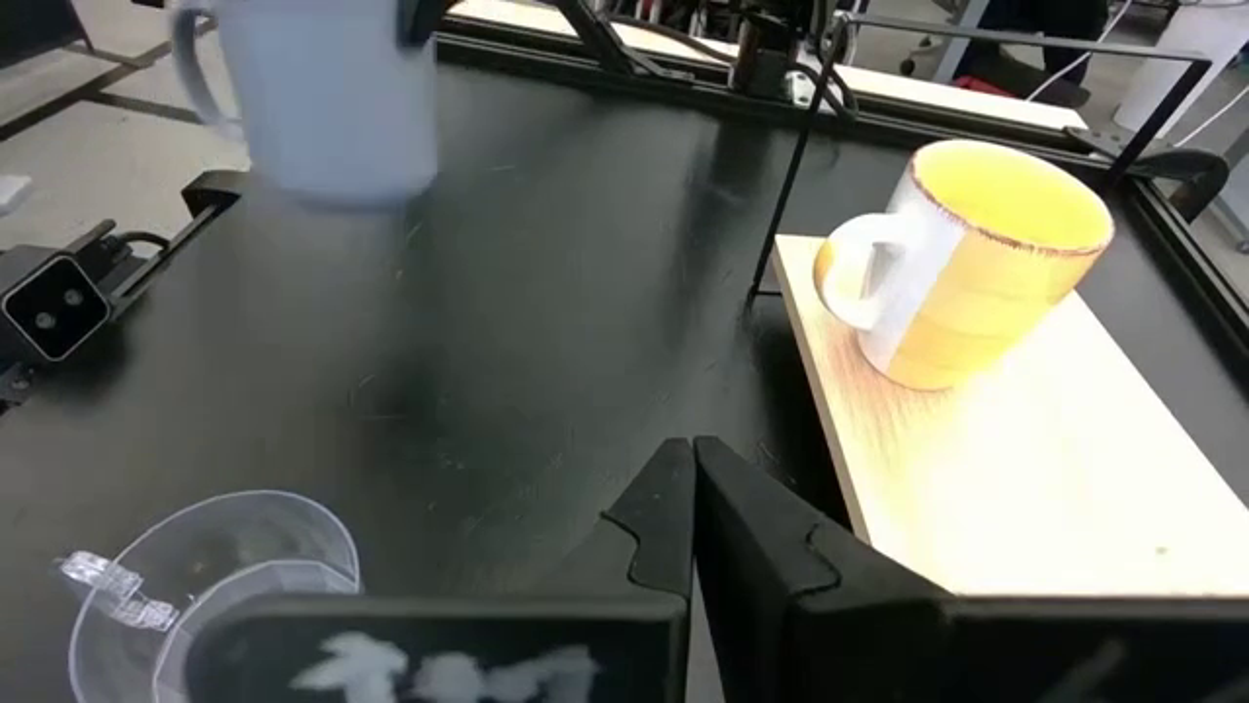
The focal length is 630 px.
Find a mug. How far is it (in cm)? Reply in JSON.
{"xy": [990, 233], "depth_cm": 25.5}
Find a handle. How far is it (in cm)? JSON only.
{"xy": [873, 231], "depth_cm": 29.5}
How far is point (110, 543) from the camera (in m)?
0.270
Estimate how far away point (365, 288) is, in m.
0.396
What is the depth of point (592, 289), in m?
0.421
